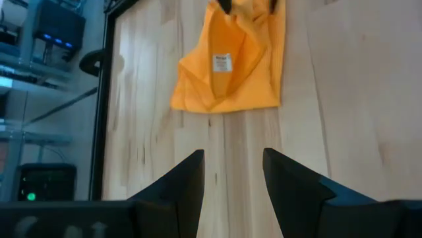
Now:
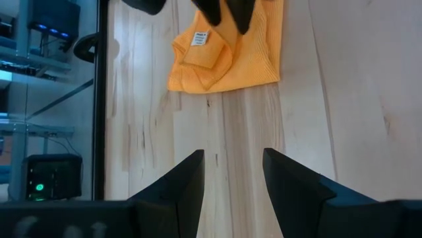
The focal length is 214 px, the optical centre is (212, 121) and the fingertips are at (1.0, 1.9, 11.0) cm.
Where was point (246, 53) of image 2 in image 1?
[249, 78]
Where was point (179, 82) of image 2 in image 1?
[182, 101]
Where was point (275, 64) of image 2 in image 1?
[276, 90]
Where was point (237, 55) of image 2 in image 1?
[239, 79]
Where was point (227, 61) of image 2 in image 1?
[230, 84]
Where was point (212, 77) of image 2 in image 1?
[215, 97]
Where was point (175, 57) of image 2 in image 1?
[179, 77]
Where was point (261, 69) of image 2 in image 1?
[262, 93]
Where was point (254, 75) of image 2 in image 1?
[256, 99]
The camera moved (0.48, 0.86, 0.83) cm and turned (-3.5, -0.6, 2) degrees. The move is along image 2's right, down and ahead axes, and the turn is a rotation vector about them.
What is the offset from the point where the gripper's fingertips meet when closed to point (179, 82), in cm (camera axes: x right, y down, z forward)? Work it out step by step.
In image 1: (182, 101)
Lens distortion: small
With the camera's turn undone = (182, 101) rotated by (3.5, 0.6, -2) degrees = (183, 89)
Disparity in y = 89 - 82 = 7 px, too small to triangulate
Depth by eye: about 31.8 cm
Right of the camera = (x - centre x) * depth / focal length = (179 - 212) * 31.8 / 214 = -4.9 cm
Down from the camera = (y - centre y) * depth / focal length = (82 - 121) * 31.8 / 214 = -5.8 cm
From the fingertips = (right, down, depth) - fingertips = (-4.9, -5.8, 31.8) - (1.0, 1.9, 11.0) = (-5.9, -7.7, 20.8) cm
Would closing now pinch that exact spot? no
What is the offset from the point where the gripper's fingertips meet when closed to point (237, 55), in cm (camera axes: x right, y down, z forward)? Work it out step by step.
In image 1: (239, 79)
Lens distortion: small
With the camera's turn undone = (239, 79) rotated by (3.5, 0.6, -2) degrees = (240, 64)
Disparity in y = 64 - 55 = 9 px, too small to triangulate
Depth by eye: about 26.0 cm
Right of the camera = (x - centre x) * depth / focal length = (237 - 212) * 26.0 / 214 = 3.0 cm
Down from the camera = (y - centre y) * depth / focal length = (55 - 121) * 26.0 / 214 = -8.0 cm
From the fingertips = (right, down, depth) - fingertips = (3.0, -8.0, 26.0) - (1.0, 1.9, 11.0) = (2.0, -9.9, 15.0) cm
Would closing now pinch that exact spot? no
